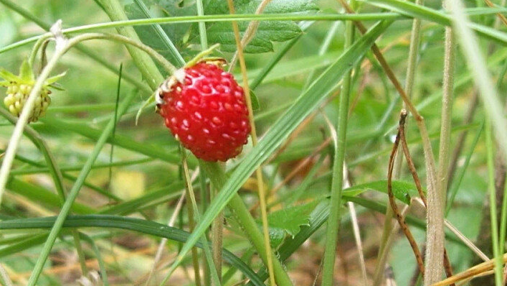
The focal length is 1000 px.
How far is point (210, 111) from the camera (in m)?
0.126
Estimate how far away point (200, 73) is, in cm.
12.9
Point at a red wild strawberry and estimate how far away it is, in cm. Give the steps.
Position in the image: (206, 111)
Edges: (176, 71), (237, 156)
Size in pixels = √((237 - 176)² + (156 - 71)²) = 105 px
True size ≈ 1.3 cm
Depth = focal length × true size / size in pixels = 1000 × 1.3 / 105 = 12.4 cm
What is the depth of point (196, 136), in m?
0.127
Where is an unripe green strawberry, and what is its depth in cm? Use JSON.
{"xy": [24, 90], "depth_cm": 12.8}
